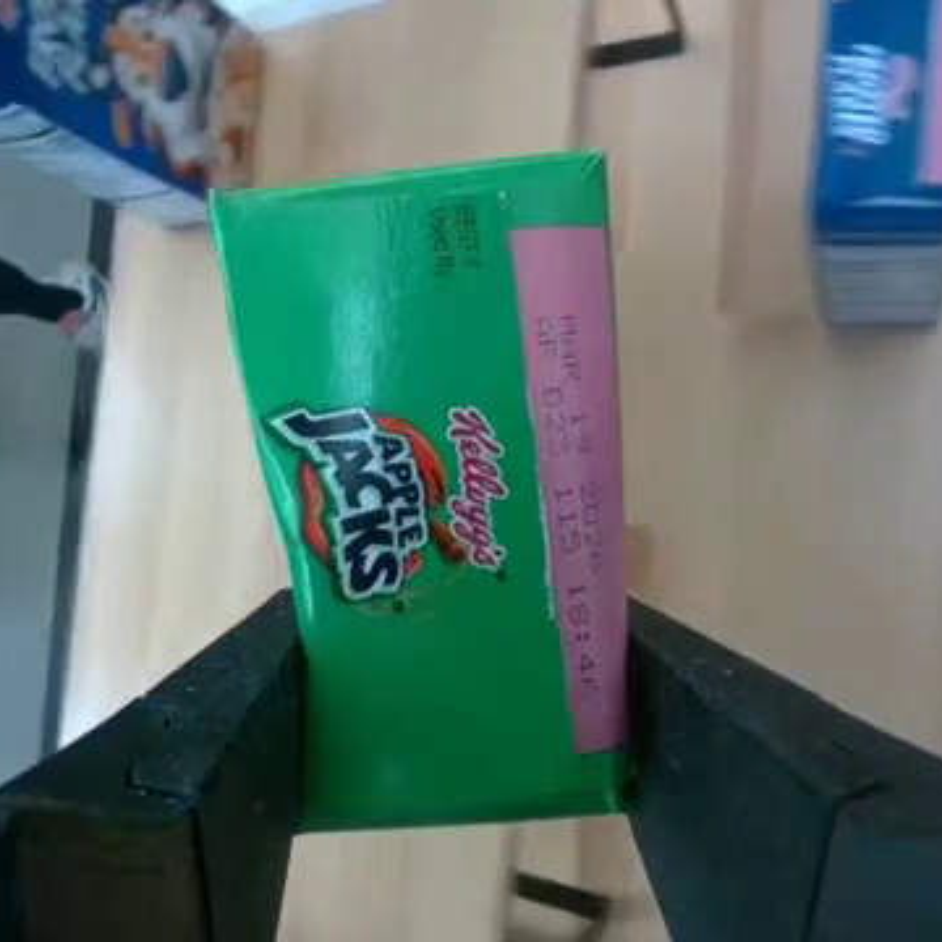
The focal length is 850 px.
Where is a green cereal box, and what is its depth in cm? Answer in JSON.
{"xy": [414, 278], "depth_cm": 8.2}
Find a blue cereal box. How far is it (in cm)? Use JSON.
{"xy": [100, 87], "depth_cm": 26.3}
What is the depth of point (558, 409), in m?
0.083
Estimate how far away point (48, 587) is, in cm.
178.1
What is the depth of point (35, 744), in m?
1.760
